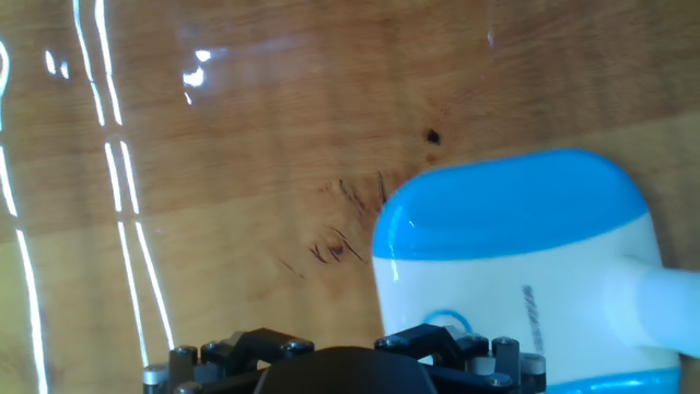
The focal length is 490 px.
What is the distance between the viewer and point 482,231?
265 mm

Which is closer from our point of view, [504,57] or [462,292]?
[462,292]

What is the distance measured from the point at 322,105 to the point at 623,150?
0.18 m

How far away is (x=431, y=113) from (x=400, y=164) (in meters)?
0.04

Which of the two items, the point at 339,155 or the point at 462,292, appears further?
the point at 339,155

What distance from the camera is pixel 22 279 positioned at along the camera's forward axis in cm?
29.4

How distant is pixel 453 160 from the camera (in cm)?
30.0

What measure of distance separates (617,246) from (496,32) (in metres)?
0.14

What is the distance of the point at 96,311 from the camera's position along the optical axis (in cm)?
29.3

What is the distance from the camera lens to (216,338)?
0.29 metres

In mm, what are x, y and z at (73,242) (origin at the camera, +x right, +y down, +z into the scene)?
(-166, 30, 295)

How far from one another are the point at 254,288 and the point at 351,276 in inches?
2.30

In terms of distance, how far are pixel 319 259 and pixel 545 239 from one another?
127 mm

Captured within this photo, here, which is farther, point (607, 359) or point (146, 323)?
point (146, 323)

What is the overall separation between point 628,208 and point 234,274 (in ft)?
0.74

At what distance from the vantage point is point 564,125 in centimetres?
30.1

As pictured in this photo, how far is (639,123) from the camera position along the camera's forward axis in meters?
0.30

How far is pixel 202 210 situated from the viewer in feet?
0.97

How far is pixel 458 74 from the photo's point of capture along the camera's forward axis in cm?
30.3

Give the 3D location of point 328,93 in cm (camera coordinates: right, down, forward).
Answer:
(-1.5, -6.1, 30.2)

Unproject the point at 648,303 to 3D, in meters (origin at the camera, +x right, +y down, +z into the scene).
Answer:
(0.140, 0.053, 0.236)
